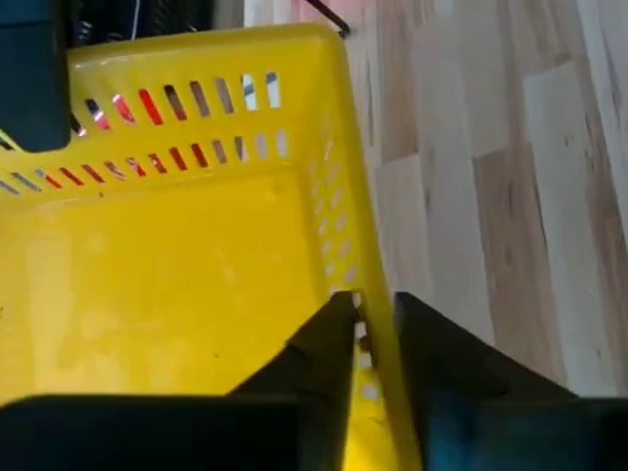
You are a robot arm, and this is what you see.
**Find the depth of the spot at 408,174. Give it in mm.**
359

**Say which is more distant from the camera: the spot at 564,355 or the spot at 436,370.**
spot at 564,355

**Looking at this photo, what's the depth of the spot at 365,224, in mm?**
101

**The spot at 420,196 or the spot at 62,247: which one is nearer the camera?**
spot at 62,247

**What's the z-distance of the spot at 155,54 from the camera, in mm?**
119

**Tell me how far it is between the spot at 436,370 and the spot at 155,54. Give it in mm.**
108

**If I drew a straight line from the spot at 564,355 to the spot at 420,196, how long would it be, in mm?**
158

